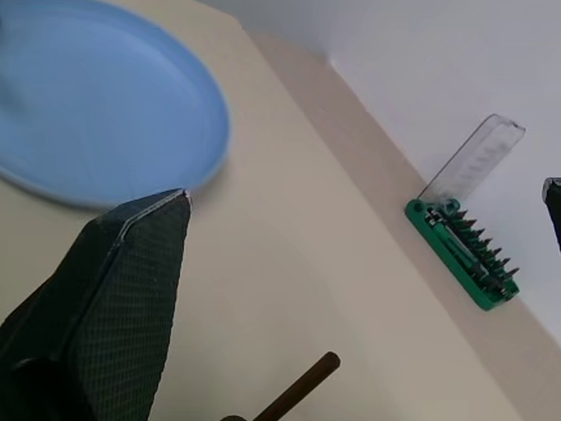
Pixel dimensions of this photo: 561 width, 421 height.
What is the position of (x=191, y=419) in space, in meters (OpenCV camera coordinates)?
(-0.044, 0.104, 0.264)

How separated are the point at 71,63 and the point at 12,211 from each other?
0.531 feet

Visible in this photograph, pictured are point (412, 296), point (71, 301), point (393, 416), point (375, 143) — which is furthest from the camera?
point (375, 143)

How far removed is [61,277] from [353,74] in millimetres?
781

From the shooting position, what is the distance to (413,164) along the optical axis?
727 millimetres

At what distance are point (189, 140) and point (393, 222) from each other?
26.2 cm

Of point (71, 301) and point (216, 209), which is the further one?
point (216, 209)

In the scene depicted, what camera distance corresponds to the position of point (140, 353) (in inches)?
3.08

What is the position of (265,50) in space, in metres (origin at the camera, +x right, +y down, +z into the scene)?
(-0.020, -0.225, 0.703)

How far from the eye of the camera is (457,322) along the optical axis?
0.492m

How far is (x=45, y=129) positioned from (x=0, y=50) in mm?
71

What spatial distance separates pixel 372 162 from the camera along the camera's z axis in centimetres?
64.8

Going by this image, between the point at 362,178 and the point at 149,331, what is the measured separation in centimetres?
53.3

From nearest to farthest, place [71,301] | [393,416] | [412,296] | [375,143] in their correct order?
1. [71,301]
2. [393,416]
3. [412,296]
4. [375,143]

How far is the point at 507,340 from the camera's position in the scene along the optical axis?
20.62 inches

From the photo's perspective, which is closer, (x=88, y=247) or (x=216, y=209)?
(x=88, y=247)

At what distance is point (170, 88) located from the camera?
44.1 cm

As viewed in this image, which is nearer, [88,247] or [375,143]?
[88,247]

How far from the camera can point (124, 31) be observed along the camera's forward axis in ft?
1.484

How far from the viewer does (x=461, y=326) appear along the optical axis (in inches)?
19.32

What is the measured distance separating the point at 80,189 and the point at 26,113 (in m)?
0.065

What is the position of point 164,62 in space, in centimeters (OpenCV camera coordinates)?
(-10.4, -13.3, 45.4)

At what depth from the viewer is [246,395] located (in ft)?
0.947
